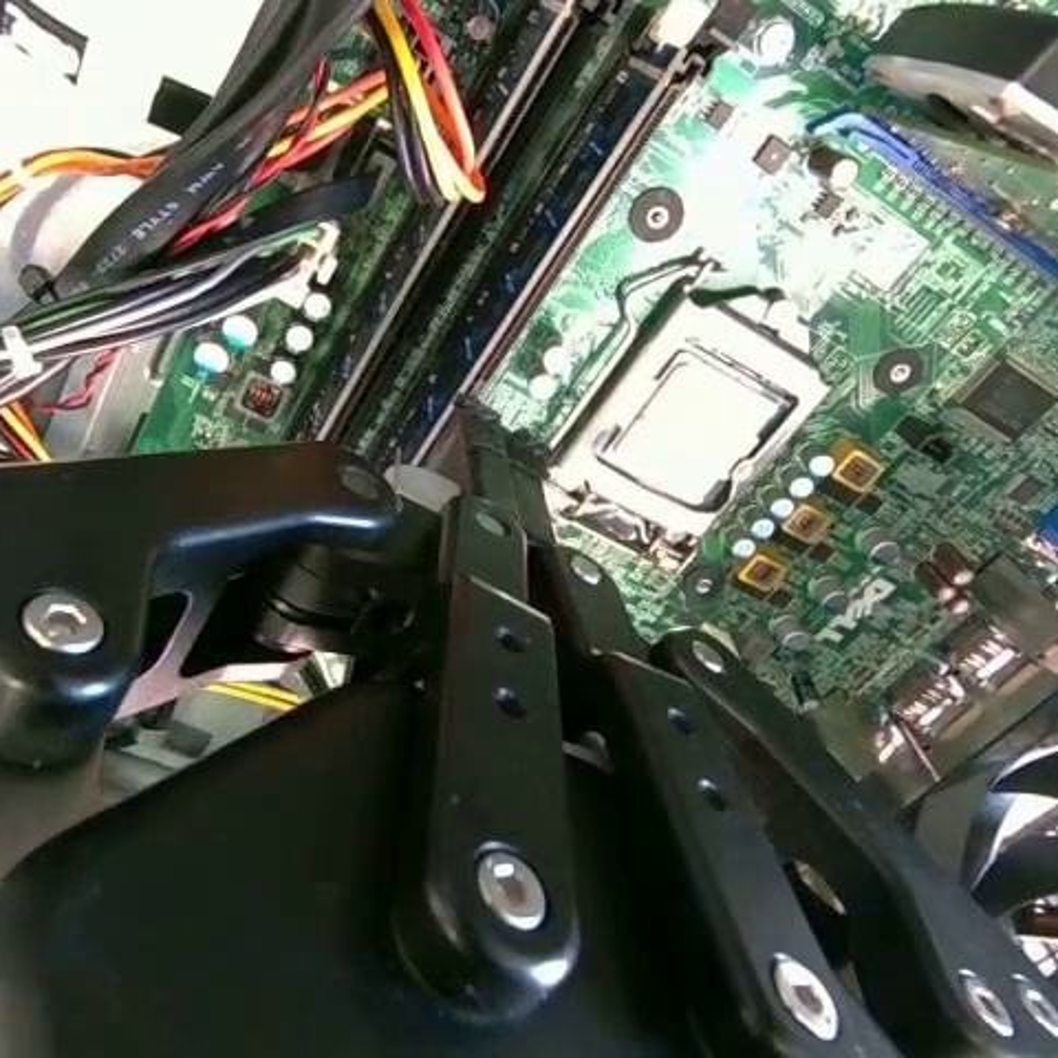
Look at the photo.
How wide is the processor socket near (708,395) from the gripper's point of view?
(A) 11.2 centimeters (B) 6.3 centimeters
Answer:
(B)
